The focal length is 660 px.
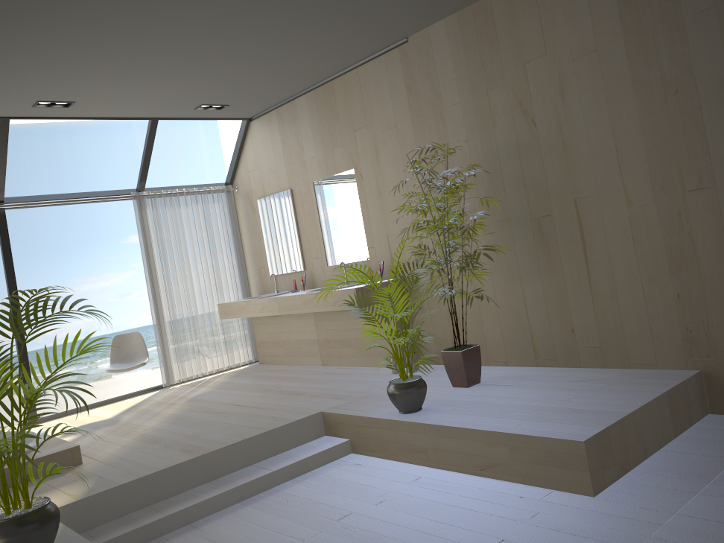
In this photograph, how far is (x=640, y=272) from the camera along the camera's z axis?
4.21 meters

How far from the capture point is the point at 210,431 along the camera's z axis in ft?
15.5

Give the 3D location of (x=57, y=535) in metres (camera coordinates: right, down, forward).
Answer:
(-1.42, 1.23, 3.16)

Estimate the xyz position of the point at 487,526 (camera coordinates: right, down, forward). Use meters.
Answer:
(0.57, 1.15, 3.05)

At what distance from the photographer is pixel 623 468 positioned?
335 centimetres

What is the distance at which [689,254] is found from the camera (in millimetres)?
3965

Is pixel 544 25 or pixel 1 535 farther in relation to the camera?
pixel 544 25

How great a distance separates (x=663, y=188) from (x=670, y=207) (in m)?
0.13

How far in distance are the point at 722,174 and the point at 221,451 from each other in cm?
342

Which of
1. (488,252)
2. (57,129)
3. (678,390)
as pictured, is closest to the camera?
(678,390)

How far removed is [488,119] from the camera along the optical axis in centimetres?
490

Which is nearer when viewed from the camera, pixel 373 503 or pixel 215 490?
pixel 373 503

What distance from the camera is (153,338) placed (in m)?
16.9

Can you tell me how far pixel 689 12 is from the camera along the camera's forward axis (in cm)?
373

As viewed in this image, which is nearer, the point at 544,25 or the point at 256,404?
the point at 544,25

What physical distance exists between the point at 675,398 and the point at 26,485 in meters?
3.33

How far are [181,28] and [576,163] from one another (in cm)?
282

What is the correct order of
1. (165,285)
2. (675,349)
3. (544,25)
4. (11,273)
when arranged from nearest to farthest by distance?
(675,349) < (544,25) < (11,273) < (165,285)

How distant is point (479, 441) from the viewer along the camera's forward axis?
3644 mm

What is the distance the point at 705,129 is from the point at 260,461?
11.2 ft

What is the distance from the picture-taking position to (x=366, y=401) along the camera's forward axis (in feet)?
15.8

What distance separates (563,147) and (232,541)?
3187 millimetres

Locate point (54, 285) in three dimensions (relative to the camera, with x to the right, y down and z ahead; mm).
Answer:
(-7388, 332, 15895)
